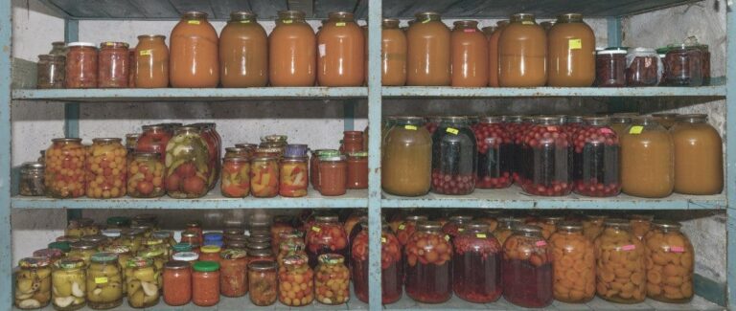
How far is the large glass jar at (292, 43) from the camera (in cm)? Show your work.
Edges: (291, 9), (291, 86)
True size ≈ 28.1 cm
Size in pixels = 86 - 9 = 77 px
Focal length ≈ 520 px
Depth = focal length * true size / size in pixels = 520 * 28.1 / 77 = 189.8 cm
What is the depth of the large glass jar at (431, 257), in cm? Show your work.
Edges: (428, 221), (428, 303)
True size ≈ 30.1 cm
Size in pixels = 303 - 221 = 82 px
Depth = focal length * true size / size in pixels = 520 * 30.1 / 82 = 190.9 cm
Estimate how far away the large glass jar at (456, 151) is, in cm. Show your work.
Edges: (455, 116), (453, 195)
True size ≈ 29.3 cm
Size in pixels = sqrt((455 - 453)^2 + (195 - 116)^2) = 79 px
Depth = focal length * true size / size in pixels = 520 * 29.3 / 79 = 192.9 cm
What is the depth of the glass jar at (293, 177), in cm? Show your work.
Edges: (294, 156), (294, 197)
True size ≈ 14.8 cm
Size in pixels = 197 - 156 = 41 px
Depth = focal length * true size / size in pixels = 520 * 14.8 / 41 = 187.7 cm
